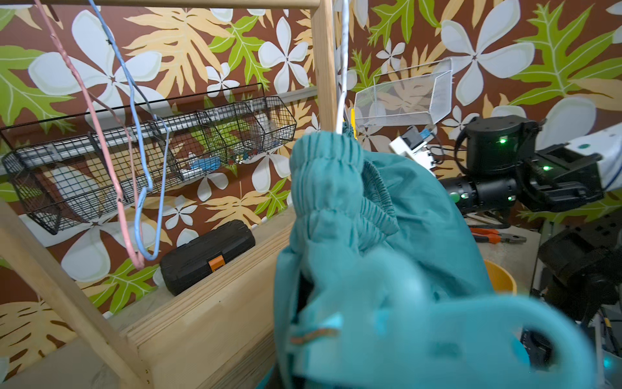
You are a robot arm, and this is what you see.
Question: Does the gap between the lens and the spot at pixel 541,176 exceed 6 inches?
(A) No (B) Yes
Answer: (B)

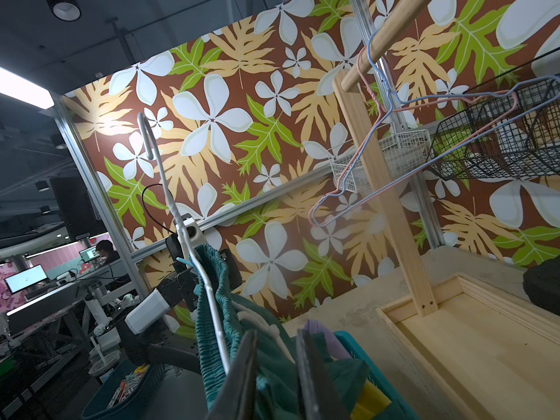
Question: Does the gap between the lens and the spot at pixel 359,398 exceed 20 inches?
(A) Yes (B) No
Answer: (B)

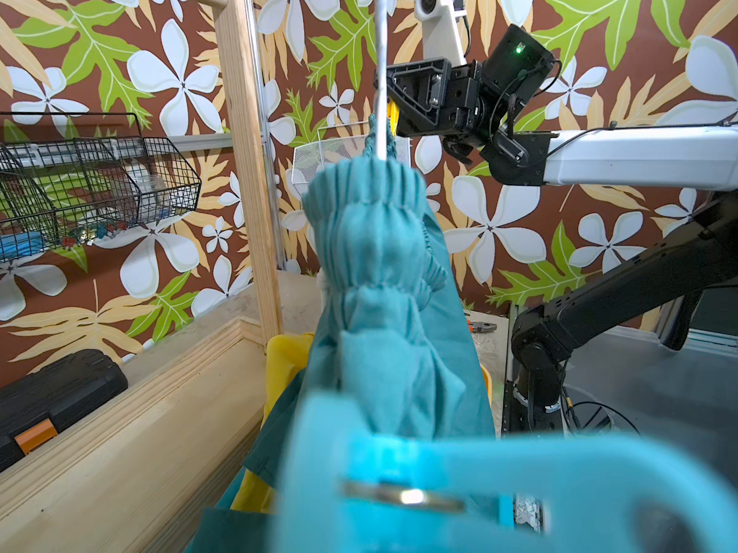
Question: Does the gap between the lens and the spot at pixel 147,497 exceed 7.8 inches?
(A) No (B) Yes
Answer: (B)

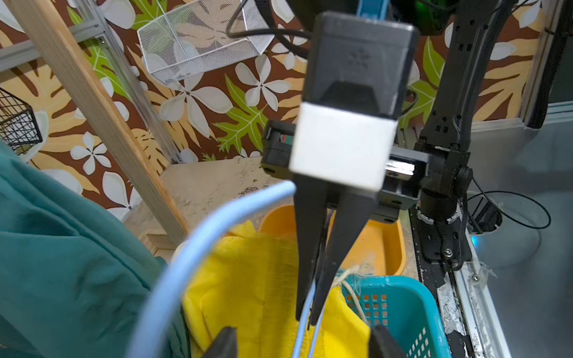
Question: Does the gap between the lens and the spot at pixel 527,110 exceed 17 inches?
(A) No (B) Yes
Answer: (B)

